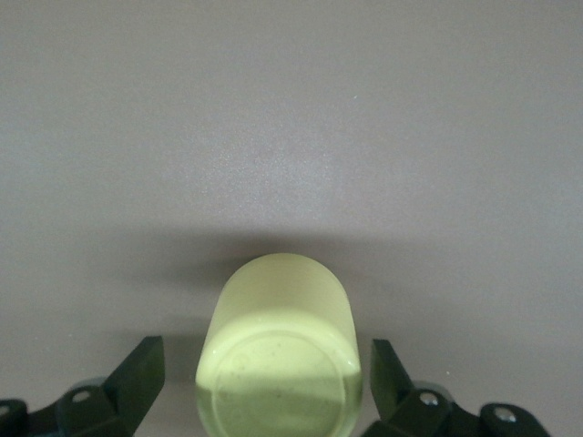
[INFO] point-to-point distance the point at <278, 242>–the yellow cup @ <278, 350>: 87 millimeters
[INFO] range to the yellow cup @ <278, 350>: 113 millimeters
[INFO] the point at <301, 114> camera depth: 194 millimeters
[INFO] distance from camera to the point at <330, 103>: 194 millimeters
[INFO] the point at <80, 373> depth (from camera): 194 millimeters
[INFO] the point at <301, 114> to the point at <404, 193> straight line: 72 millimeters
[INFO] depth of the point at <466, 114>: 195 millimeters
